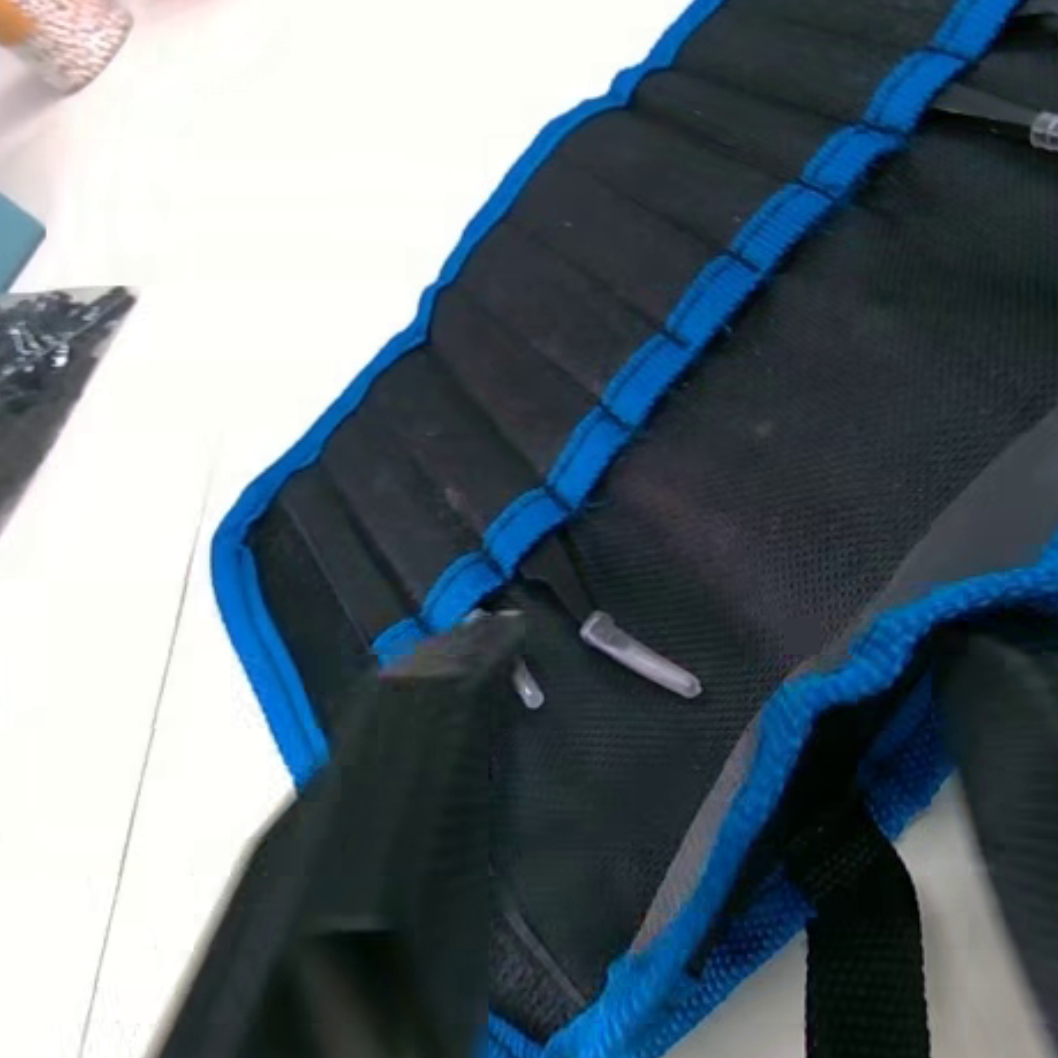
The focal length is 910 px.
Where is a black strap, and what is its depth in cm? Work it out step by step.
Position in the image: (863, 969)
Edges: (810, 954), (920, 945)
Size in the image = sqrt((920 - 810)**2 + (954 - 945)**2) = 110 px
True size ~ 1.1 cm
Depth = focal length * true size / size in the image = 910 * 1.1 / 110 = 9.1 cm
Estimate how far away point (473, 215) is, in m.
0.223
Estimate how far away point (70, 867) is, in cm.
19.8
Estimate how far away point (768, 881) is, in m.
0.100
